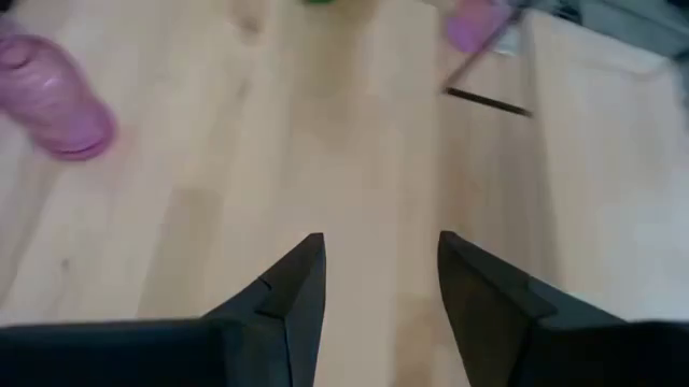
- which one is more distant the spot at pixel <219, 69> or the spot at pixel <543, 46>
Tell me briefly.
- The spot at pixel <219, 69> is the farther one.
- Estimate the real-world distance between the spot at pixel <340, 370> and the spot at pixel <543, 46>. Report lengths in centimetres. Roughly is fine. Tell me briefly.
- ~36 centimeters
- Which is the more faraway one, the spot at pixel <584, 147> or the spot at pixel <279, 189>? Tell me briefly.
- the spot at pixel <279, 189>
- What is the depth value of the spot at pixel <340, 370>? Report lengths in centimetres. Roughly is fine. Tell me briefly.
- Close to 32 centimeters.
- The spot at pixel <240, 259>: less than 60 centimeters from camera?
- Yes.
- Find the distance between the spot at pixel <416, 324> and the camera. Report lengths in centimetres. Roughly is fine. Tell me briefly.
- Its depth is about 36 centimeters.
- Next, the distance between the spot at pixel <279, 189> and the spot at pixel <416, 324>. Report lengths in centimetres. Roughly is fine. Tell me briefly.
- ~20 centimeters
